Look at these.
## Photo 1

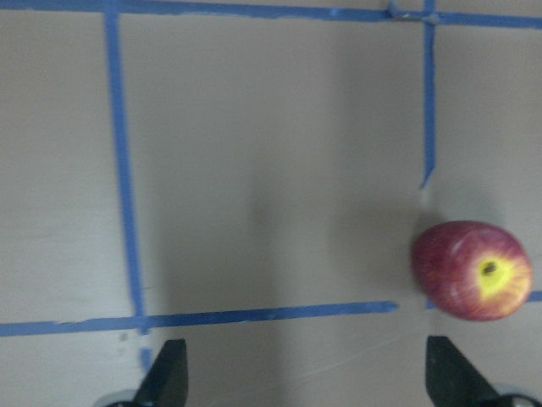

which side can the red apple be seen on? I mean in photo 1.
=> right
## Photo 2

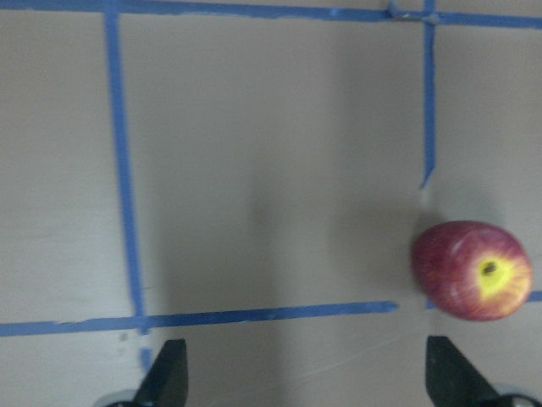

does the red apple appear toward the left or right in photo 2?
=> right
